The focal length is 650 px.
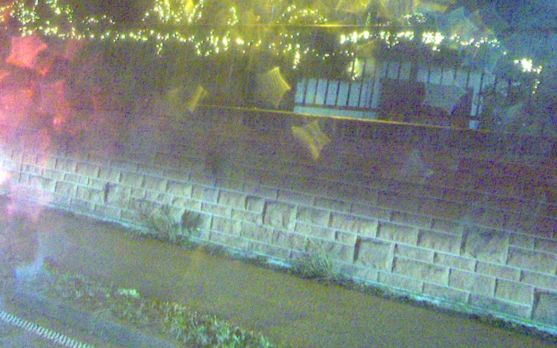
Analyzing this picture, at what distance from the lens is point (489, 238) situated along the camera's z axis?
20.9ft

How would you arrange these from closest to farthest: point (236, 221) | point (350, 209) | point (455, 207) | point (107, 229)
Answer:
point (455, 207)
point (350, 209)
point (236, 221)
point (107, 229)

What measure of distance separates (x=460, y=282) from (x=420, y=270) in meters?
0.39

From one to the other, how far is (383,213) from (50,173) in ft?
15.9

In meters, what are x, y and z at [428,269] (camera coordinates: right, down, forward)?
(1.46, 0.90, 6.62)

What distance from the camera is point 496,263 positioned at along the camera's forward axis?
636 centimetres

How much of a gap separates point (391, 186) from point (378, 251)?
66 cm

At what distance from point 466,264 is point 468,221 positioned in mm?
395

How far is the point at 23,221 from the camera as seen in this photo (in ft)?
29.8

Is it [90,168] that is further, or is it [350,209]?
[90,168]

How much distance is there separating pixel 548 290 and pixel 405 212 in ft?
4.70

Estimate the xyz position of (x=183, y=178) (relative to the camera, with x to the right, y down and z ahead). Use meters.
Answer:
(-1.19, 0.06, 7.98)

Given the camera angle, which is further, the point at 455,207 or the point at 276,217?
the point at 276,217

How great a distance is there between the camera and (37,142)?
9.17m

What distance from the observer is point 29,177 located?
9193 mm

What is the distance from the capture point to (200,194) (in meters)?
7.86

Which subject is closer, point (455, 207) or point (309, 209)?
point (455, 207)

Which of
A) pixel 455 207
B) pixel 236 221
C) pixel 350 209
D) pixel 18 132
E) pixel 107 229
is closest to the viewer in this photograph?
pixel 455 207

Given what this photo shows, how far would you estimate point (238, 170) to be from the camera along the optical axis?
25.1ft

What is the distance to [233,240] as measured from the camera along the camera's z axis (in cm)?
757

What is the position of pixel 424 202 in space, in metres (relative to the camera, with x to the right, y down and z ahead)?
(1.45, 0.27, 6.67)

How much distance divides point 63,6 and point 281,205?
1624 centimetres

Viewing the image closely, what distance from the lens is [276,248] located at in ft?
24.1
